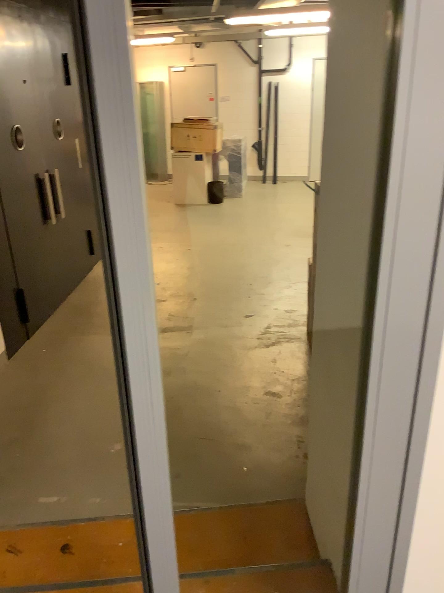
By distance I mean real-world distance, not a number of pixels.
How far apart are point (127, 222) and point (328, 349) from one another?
94cm

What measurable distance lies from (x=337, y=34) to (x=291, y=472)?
2.07 m

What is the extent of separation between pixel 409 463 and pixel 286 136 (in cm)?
223

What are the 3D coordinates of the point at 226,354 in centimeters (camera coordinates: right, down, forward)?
(4, 49, 371)

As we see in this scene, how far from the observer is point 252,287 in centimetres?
326

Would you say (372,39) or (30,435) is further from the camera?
(30,435)

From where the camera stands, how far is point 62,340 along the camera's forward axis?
157 inches

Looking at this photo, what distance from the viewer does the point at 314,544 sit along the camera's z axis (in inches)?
76.3

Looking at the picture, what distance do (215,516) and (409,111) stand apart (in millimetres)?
1862

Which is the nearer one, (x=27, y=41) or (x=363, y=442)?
(x=363, y=442)

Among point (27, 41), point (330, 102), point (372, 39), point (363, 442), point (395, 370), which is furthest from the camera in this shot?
point (27, 41)

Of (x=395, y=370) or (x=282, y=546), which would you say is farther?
(x=282, y=546)

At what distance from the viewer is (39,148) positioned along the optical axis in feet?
13.6

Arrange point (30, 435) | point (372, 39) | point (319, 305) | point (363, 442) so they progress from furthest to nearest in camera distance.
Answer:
point (30, 435) > point (319, 305) > point (372, 39) > point (363, 442)

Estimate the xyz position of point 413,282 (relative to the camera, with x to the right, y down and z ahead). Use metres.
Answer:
(0.33, -0.01, 0.85)

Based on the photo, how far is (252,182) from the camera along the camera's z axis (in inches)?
116

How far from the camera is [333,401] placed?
1528 mm

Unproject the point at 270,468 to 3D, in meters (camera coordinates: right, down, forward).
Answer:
(0.26, 0.93, 2.59)

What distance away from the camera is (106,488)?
246 cm

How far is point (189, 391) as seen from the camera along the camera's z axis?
3.29m

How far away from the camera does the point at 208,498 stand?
238cm

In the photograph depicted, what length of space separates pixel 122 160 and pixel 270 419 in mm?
2458

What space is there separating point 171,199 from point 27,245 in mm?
2549
